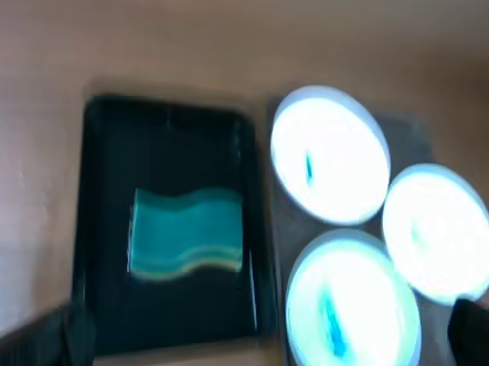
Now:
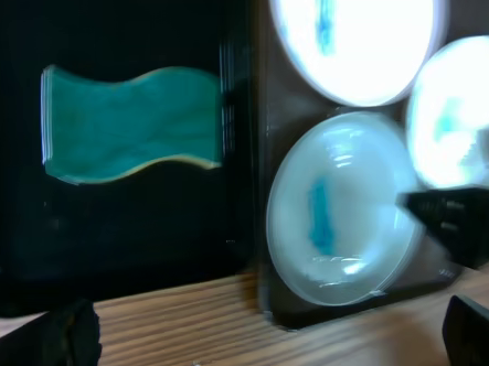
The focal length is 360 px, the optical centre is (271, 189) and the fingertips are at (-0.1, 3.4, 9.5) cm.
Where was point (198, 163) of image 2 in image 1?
[228, 265]
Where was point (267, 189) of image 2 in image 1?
[284, 294]
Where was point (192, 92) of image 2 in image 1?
[222, 204]
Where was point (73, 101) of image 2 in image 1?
[149, 213]
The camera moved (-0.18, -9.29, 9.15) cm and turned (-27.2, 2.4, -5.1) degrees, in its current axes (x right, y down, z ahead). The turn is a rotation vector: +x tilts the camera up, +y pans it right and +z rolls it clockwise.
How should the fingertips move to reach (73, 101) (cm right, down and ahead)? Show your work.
Match in image 1: (149, 213)
Lens distortion: small
Corrected for the turn = (149, 213) rotated by (27.2, -2.4, 5.1) degrees = (125, 19)
Shift in y = 19 − 101 = -82 px
Pixels from centre = 19 − 189 = -170 px
Depth = (focal length × move down − pixels from centre × move ahead) ÷ shift = (360 × (-9.29) − (-170) × 9.15) ÷ (-82) = (-3344.4 − (-1555.5)) ÷ (-82) = -1788.9 ÷ (-82) = 21.8 cm
Right of the camera ≈ -12.2 cm
Down from the camera ≈ -5.3 cm
Offset = (right, down, depth) − fingertips = (-12.2, -5.3, 21.8) − (-0.1, 3.4, 9.5) = (-12.1, -8.7, 12.3) cm
Would the fingertips close on that exact spot? no
